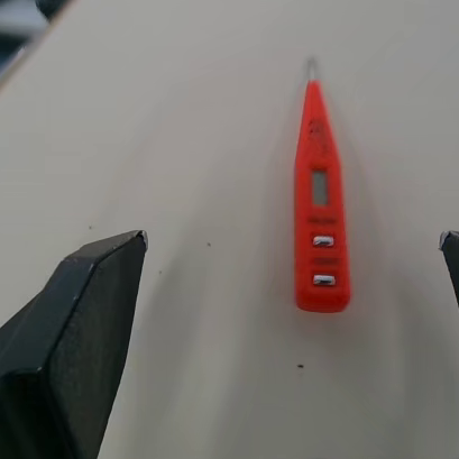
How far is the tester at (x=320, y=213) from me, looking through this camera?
Maybe 15 cm.
